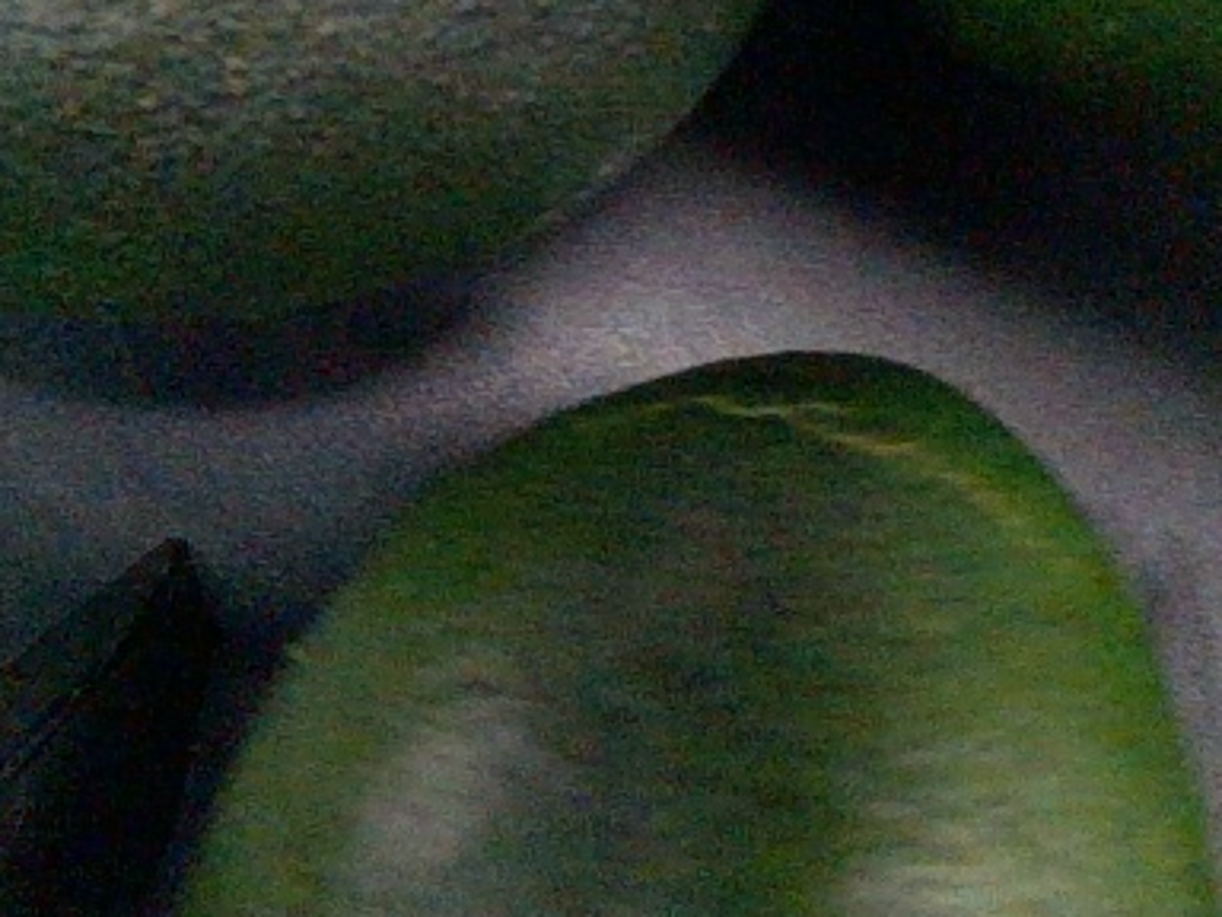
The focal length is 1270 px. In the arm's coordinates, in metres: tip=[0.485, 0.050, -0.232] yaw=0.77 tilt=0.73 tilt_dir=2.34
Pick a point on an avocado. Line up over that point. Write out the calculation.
Avocado: pixel (688, 692)
Going straight down, the gripper lands at: (692, 573)
Error right in the picture: about -0.003 m
Error up in the picture: about -0.005 m
Picture right, in the arm's axes = (cos(yaw), sin(yaw)) = (cos(0.77), sin(0.77)) = (0.718, 0.696)
Picture up, in the arm's axes = (-sin(yaw), cos(yaw)) = (-0.696, 0.718)
Move = error right * picture right + error up * picture up = -0.003 * (0.718, 0.696) + (-0.005) * (-0.696, 0.718) = (0.001, -0.006) m
New position = tip + move = (0.485, 0.050) + (0.001, -0.006) = (0.486, 0.044) m
Distance to move = sqrt(0.001^2 + (-0.006)^2) = 0.006 m
Lined up to begin with (within 0.02 m)? 0.006 < 0.02, so yes
